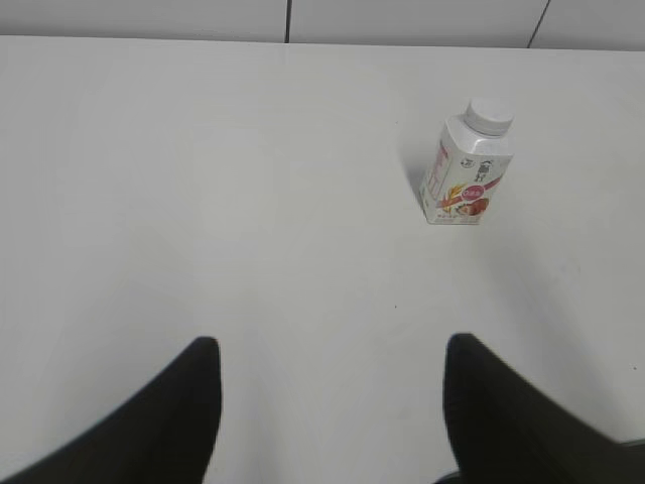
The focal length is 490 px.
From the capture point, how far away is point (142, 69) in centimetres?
63.0

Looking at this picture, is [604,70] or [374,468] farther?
[604,70]

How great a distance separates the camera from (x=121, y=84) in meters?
0.604

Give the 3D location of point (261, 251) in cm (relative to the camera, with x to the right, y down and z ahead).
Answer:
(-5.5, 2.3, 44.4)

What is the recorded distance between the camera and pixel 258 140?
21.69 inches

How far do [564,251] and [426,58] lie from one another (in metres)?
0.356

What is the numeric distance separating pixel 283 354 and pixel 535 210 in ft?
0.979

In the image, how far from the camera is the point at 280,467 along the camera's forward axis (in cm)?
32.4

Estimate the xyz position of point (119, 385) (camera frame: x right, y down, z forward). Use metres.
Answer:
(-0.143, 0.113, 0.352)

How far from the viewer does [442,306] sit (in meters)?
0.418

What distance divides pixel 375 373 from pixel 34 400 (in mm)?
238

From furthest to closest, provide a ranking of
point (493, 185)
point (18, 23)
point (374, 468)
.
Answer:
1. point (18, 23)
2. point (493, 185)
3. point (374, 468)

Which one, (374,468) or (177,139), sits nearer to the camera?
(374,468)

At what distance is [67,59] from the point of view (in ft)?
2.064

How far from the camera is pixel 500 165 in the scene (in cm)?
42.4

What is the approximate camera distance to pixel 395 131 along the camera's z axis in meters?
0.580

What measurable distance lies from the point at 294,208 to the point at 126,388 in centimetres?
21.7

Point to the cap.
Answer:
[491, 117]
